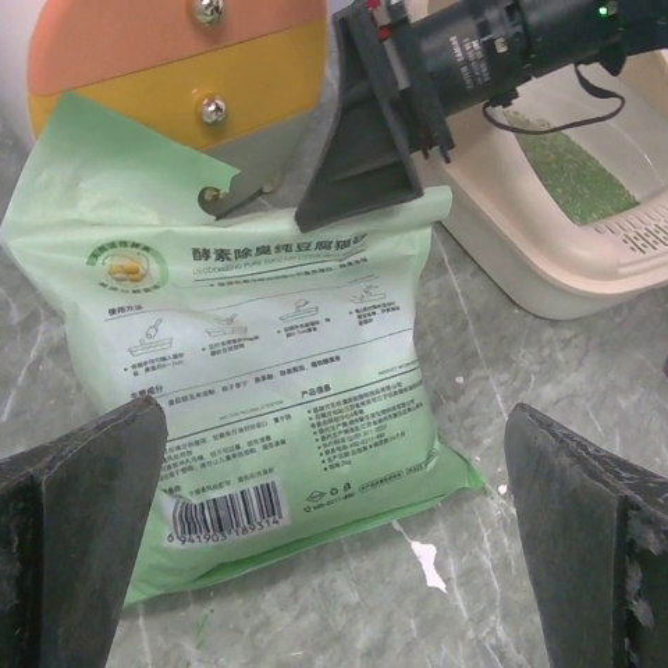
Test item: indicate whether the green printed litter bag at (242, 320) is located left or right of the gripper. Left, that's it.
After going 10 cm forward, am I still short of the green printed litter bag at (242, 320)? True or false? True
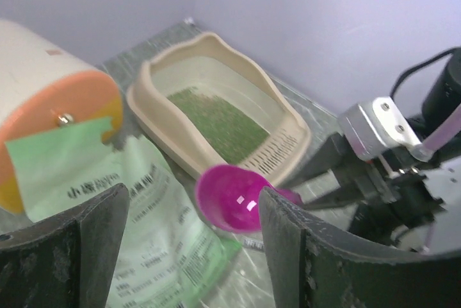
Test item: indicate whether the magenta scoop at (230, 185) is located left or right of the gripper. Right, that's it.
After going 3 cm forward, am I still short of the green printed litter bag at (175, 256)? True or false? True
